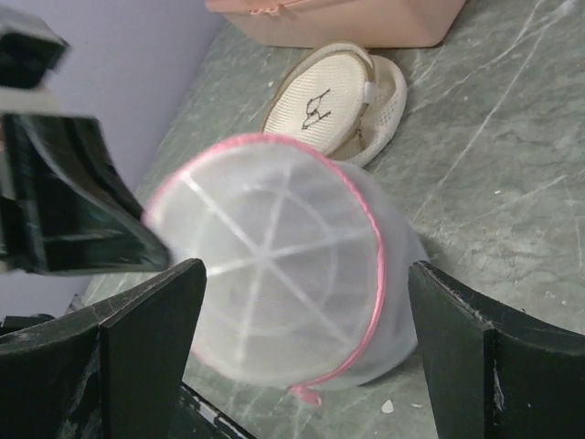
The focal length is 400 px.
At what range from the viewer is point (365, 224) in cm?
24.6

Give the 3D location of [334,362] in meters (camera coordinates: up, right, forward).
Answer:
(-0.086, 0.025, 0.236)

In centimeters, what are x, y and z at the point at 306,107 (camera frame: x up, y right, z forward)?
(13.3, 1.7, 47.0)

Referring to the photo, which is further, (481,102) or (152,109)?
(152,109)

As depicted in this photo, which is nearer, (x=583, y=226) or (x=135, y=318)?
(x=135, y=318)

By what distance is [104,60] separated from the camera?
0.798 metres

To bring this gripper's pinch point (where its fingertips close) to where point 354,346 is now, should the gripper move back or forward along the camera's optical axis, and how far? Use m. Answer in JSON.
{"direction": "forward", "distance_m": 0.089}

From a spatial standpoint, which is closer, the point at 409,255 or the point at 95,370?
the point at 95,370

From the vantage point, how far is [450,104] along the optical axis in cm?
36.4

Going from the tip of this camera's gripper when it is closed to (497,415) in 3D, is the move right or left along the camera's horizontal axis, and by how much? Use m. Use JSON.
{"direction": "right", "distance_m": 0.034}

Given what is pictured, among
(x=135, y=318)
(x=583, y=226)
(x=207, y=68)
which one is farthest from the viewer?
(x=207, y=68)

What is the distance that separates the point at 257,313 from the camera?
23.4 cm

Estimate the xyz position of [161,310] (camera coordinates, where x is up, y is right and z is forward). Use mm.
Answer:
(-25, -36, 112)

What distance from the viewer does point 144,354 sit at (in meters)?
0.102

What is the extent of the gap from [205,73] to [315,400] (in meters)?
0.726

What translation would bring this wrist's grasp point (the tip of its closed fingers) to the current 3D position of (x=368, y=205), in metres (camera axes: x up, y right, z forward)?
(0.027, 0.044, 0.103)

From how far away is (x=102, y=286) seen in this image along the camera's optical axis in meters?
0.733

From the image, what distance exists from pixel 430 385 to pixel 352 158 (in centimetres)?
31.1

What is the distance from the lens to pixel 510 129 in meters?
0.310

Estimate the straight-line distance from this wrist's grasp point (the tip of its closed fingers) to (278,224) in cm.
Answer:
9.4

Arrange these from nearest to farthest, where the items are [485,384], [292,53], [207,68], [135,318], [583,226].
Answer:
[485,384], [135,318], [583,226], [292,53], [207,68]

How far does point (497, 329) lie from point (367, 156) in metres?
0.335

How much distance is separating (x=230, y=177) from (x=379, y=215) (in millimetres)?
98

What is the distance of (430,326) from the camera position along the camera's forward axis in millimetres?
116

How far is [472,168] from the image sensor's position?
32.0 centimetres

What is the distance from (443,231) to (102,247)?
0.248 m

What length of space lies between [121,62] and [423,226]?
739mm
